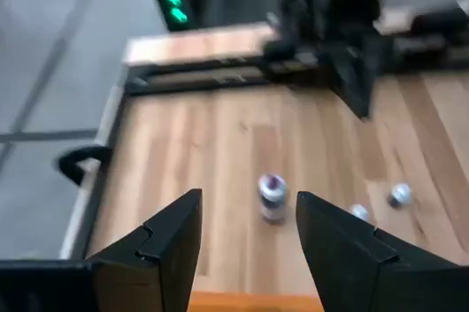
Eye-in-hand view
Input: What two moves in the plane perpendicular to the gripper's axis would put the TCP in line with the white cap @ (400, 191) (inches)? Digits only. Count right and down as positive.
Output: (+8.2, +4.4)
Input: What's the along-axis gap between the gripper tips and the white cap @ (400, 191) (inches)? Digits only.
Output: 9.1
